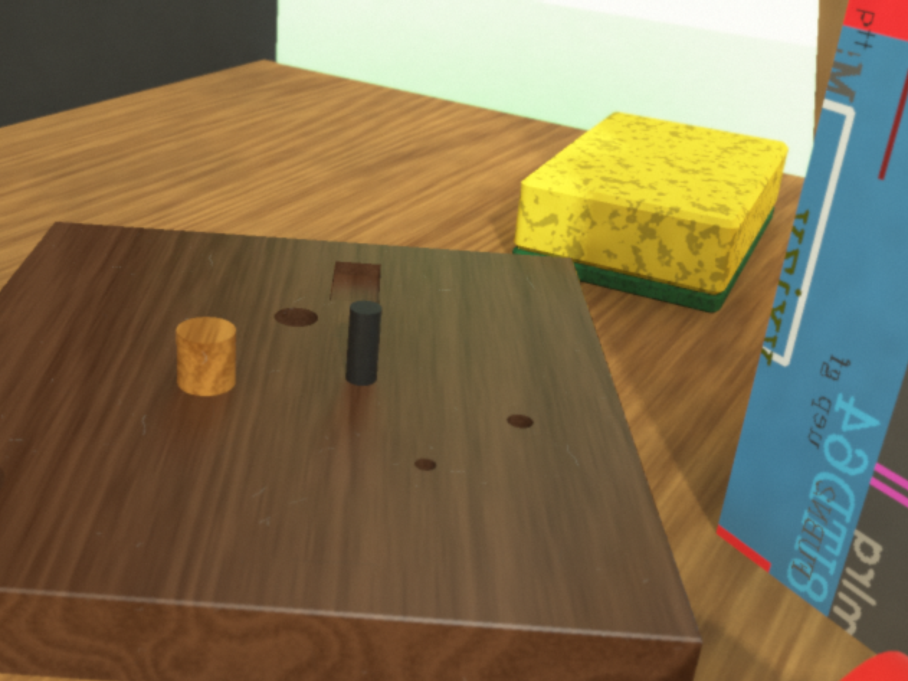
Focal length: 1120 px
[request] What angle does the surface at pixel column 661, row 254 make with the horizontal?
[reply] 90 degrees
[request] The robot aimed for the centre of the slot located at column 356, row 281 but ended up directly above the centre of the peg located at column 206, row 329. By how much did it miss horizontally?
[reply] 2.8 in
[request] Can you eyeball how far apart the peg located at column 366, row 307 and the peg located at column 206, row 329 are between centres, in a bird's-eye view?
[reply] 1.4 in
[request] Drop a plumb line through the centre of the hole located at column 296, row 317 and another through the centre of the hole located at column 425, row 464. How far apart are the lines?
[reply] 2.9 in
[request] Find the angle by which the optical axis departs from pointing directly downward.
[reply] 64 degrees
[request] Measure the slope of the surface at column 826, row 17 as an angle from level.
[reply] 74 degrees
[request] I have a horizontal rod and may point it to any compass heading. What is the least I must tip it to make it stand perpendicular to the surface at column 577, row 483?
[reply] 90 degrees
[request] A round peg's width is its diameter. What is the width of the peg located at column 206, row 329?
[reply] 0.5 in
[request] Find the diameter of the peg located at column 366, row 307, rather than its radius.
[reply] 0.3 in
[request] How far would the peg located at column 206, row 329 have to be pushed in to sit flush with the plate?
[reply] 0.5 in
